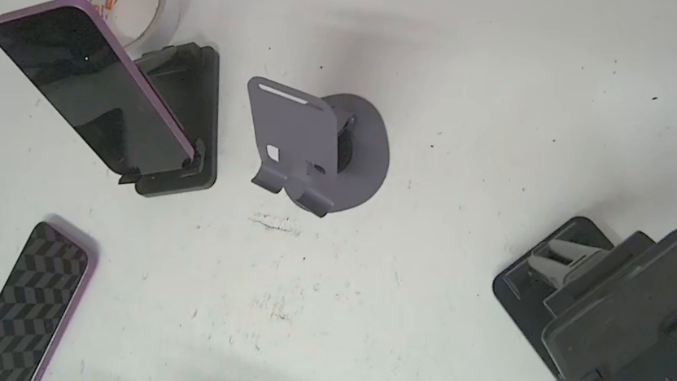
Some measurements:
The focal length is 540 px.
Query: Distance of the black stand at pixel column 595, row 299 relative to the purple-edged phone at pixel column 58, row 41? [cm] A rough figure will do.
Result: 29 cm
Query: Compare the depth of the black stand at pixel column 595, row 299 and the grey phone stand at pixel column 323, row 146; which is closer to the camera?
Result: the black stand
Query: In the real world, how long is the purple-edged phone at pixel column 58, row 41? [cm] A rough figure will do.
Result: 15 cm
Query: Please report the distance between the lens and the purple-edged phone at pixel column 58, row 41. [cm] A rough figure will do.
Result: 32 cm
